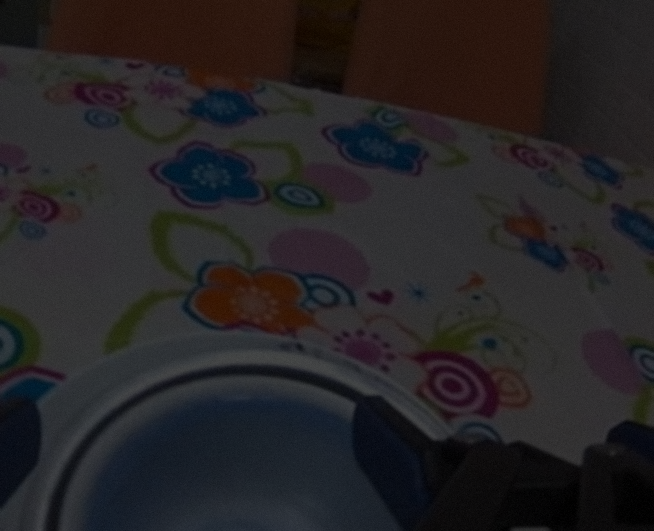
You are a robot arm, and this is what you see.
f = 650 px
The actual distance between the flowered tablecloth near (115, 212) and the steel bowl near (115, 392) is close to 20 cm.
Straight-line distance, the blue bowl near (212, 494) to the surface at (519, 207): 41 cm.
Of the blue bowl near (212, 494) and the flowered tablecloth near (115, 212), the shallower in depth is the blue bowl.
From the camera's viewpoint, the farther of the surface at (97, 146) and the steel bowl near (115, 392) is the surface at (97, 146).
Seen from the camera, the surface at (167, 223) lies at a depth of 38 cm.
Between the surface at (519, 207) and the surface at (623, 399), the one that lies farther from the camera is the surface at (519, 207).
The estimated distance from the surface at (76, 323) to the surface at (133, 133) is 20 cm.
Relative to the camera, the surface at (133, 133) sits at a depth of 45 cm.
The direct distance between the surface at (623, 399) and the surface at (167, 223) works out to 31 cm.
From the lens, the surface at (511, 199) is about 54 cm away.
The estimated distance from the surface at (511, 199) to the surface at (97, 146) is 34 cm.
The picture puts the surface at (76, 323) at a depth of 30 cm.
